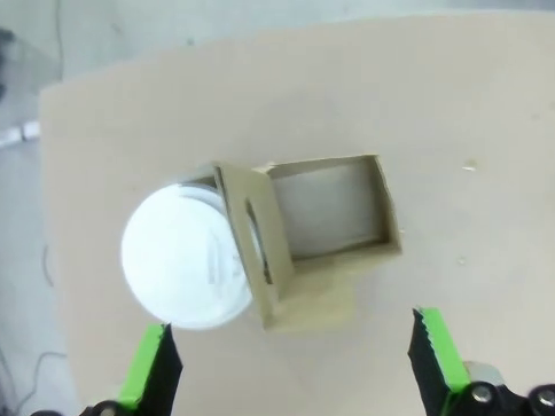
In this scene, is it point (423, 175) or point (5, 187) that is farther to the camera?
point (5, 187)

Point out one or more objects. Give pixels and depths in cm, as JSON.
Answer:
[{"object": "carrier", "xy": [328, 224], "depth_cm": 40.3}, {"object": "cup lid", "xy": [187, 263], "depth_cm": 22.9}]

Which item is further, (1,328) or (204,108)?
(1,328)

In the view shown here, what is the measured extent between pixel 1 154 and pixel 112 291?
1408 millimetres

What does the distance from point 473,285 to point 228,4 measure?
1249mm

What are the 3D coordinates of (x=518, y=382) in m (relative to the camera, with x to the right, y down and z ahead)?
(0.264, 0.190, 0.373)

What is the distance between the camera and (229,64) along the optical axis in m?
0.417

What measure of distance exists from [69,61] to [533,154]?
156.3cm

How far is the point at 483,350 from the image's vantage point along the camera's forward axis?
380 mm

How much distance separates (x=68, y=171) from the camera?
0.445 metres

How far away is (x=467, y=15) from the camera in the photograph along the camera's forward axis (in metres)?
0.381

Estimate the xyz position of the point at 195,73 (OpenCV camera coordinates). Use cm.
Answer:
(-8.8, -14.3, 42.2)

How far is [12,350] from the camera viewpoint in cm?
144.5

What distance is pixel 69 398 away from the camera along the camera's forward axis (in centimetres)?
141.0

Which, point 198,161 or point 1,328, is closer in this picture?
point 198,161

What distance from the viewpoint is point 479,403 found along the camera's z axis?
8.5 cm

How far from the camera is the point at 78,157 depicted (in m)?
0.443

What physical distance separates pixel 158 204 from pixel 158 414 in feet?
0.468
